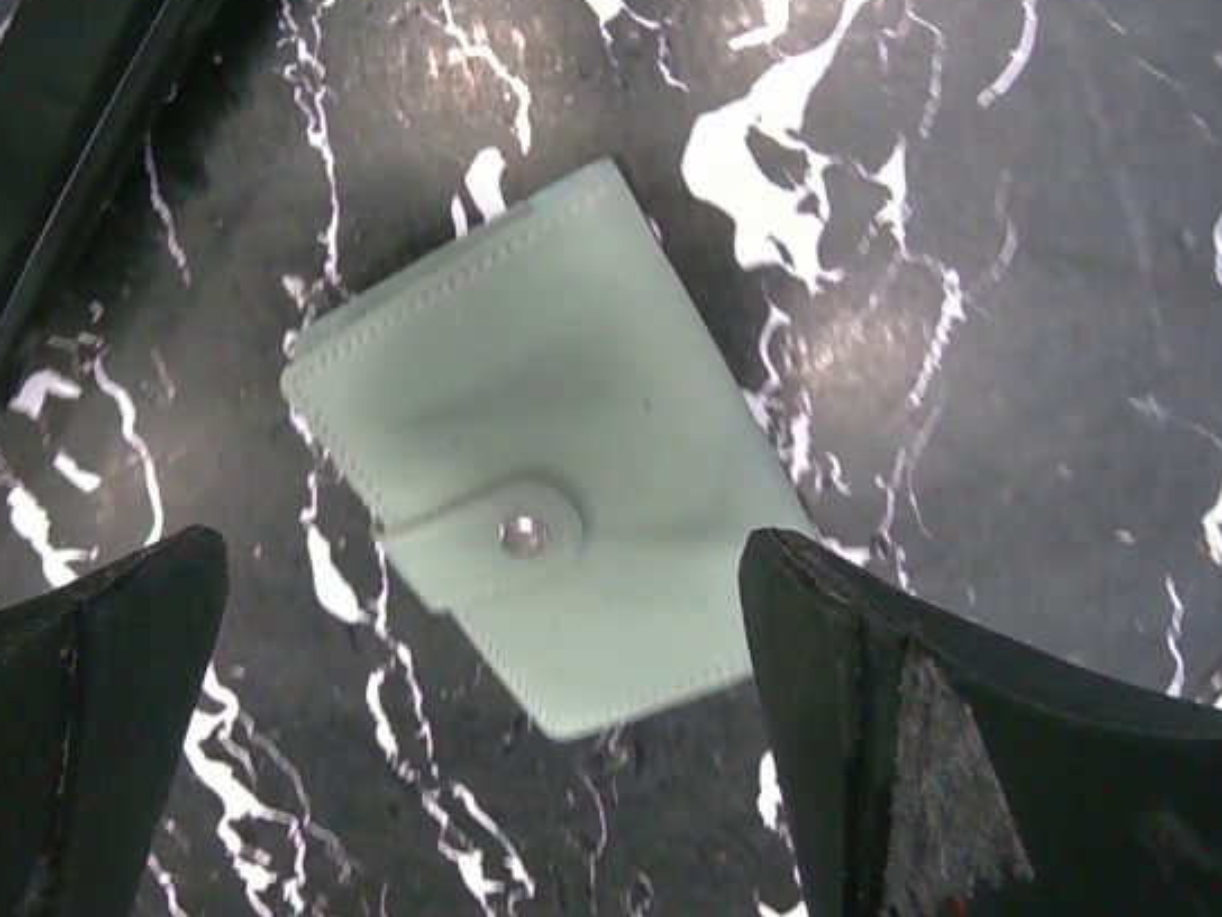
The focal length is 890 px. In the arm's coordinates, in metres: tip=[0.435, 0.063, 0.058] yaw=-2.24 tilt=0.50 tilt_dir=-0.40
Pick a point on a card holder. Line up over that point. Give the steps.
Card holder: pixel (524, 401)
Spot straight below the gripper: (502, 478)
Error right in the picture ~ 0.004 m
Error up in the picture ~ 0.016 m
Picture right, in the arm's axes = (cos(yaw), sin(yaw)) = (cos(-2.24), sin(-2.24)) = (-0.620, -0.784)
Picture up, in the arm's axes = (-sin(yaw), cos(yaw)) = (0.784, -0.620)
Move = error right * picture right + error up * picture up = 0.004 * (-0.620, -0.784) + 0.016 * (0.784, -0.620) = (0.010, -0.013) m
New position = tip + move = (0.435, 0.063) + (0.010, -0.013) = (0.445, 0.050) m
Length of the move = sqrt(0.010**2 + (-0.013)**2) = 0.016 m
Lined up to begin with (within 0.02 m)? 0.016 < 0.02, so yes
